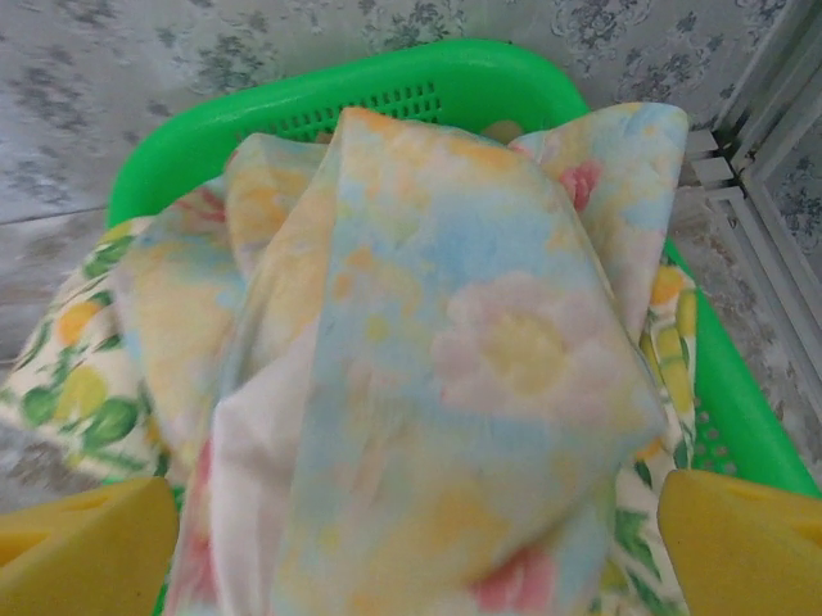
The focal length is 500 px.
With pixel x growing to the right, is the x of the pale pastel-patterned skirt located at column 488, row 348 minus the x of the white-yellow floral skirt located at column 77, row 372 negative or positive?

Positive.

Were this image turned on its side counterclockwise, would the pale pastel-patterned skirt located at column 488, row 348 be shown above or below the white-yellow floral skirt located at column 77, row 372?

Above.

